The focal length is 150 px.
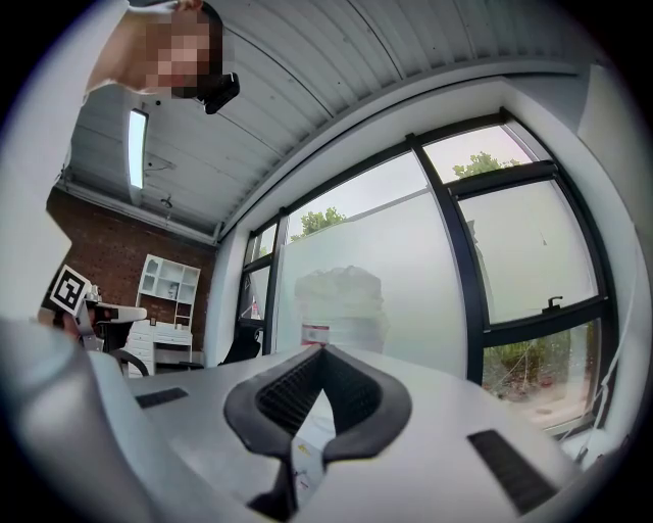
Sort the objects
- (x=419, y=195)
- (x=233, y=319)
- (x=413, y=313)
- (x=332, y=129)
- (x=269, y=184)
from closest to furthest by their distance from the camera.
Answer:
(x=413, y=313), (x=419, y=195), (x=332, y=129), (x=269, y=184), (x=233, y=319)

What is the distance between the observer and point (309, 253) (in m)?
1.50

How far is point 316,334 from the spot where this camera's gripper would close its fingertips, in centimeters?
30.6

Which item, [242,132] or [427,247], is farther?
[242,132]

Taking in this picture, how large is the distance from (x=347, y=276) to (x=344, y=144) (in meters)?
1.35

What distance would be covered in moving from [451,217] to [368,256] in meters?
0.59

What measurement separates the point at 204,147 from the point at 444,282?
8.539ft

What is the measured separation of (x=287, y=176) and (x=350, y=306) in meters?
1.72

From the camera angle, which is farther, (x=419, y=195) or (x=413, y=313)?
(x=419, y=195)

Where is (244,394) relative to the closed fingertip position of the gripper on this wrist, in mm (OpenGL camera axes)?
(-29, -3, 56)

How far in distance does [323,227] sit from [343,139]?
2.708 feet

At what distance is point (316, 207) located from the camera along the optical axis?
1645 mm

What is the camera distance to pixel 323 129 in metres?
1.15

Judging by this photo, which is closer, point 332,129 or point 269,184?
point 332,129

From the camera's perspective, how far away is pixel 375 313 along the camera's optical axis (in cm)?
37.5

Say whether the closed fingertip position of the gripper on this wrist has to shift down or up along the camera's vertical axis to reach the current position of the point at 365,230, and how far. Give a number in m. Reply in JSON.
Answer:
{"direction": "up", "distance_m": 0.333}

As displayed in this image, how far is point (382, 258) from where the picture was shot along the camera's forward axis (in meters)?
1.01

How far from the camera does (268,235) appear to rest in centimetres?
226.6

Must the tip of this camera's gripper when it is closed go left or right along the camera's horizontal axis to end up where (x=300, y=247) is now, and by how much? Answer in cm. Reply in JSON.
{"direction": "left", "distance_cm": 28.5}

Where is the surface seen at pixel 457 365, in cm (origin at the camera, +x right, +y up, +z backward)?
(66.5, -50.5, -56.5)

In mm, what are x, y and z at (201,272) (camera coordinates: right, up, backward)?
(-2511, -111, -2561)

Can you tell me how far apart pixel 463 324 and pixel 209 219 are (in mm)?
3798

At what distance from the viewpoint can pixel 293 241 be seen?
174.4 cm

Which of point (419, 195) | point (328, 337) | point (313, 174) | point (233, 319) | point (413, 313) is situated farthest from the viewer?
point (233, 319)

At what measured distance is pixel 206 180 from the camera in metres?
1.69

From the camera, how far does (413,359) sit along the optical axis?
2.377 ft

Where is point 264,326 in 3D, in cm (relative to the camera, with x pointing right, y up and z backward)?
(-67.3, -63.9, -151.9)
